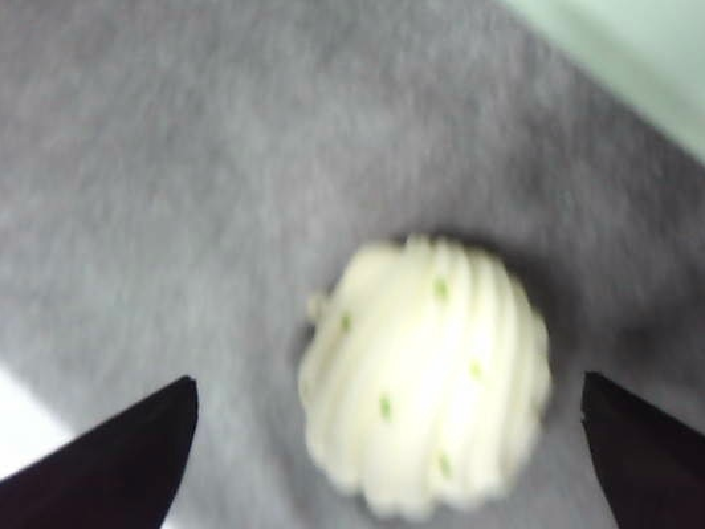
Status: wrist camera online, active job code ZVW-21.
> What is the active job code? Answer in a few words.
ZVW-21
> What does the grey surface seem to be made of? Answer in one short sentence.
It looks like a soft, felt-like fabric.
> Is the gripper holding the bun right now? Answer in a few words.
No, it isn't.
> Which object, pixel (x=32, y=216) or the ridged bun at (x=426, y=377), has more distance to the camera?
Pixel (x=32, y=216).
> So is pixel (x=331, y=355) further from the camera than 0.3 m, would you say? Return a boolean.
False
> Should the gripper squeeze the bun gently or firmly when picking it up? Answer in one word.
Gently
